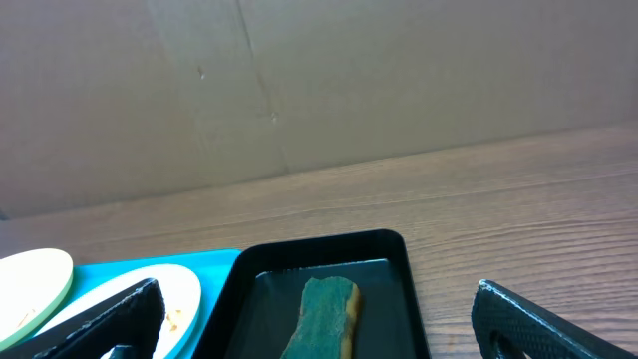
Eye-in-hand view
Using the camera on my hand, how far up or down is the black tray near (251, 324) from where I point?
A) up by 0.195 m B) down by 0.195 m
B)
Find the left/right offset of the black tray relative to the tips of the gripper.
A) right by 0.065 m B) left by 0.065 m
B)
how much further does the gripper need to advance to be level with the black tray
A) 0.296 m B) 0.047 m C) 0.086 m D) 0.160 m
D)
